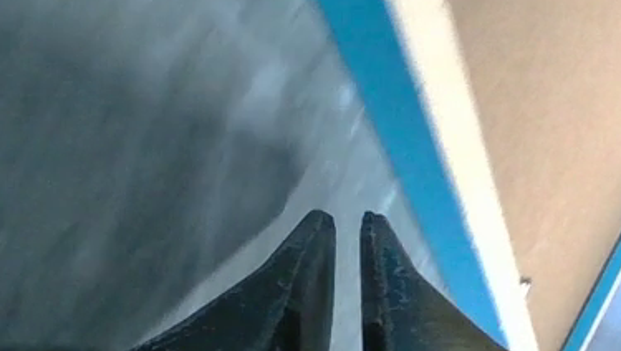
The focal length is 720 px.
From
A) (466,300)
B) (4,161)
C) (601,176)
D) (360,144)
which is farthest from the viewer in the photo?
(601,176)

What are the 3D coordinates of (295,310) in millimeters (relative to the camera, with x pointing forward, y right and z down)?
(93, -2, 17)

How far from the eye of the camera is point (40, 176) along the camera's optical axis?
10.7 centimetres

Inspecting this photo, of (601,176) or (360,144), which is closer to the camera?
(360,144)

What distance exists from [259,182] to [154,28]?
1.76 inches

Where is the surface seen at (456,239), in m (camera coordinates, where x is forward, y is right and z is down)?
(0.212, 0.044, 0.019)

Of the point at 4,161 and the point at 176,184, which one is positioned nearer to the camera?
the point at 4,161

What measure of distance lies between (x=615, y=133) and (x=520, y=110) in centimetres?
13.7

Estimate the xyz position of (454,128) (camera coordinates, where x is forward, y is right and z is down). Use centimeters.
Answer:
(17.4, 3.6, -1.2)

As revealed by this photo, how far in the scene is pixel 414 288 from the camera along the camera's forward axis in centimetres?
9.9

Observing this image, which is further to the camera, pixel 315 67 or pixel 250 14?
pixel 315 67

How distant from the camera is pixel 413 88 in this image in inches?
6.05

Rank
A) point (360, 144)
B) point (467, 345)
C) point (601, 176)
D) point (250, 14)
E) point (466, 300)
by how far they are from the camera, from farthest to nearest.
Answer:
point (601, 176)
point (466, 300)
point (360, 144)
point (250, 14)
point (467, 345)

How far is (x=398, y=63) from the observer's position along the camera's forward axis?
0.148 metres

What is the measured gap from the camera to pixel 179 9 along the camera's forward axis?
0.376 ft

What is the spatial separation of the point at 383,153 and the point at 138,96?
80mm

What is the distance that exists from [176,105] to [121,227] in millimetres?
22

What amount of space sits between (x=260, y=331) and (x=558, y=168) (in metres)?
0.240

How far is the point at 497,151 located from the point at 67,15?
16.6 centimetres

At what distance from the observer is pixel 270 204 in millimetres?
152

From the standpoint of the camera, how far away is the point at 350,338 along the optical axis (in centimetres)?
20.5

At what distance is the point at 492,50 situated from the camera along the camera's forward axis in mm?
206

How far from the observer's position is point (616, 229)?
16.90 inches
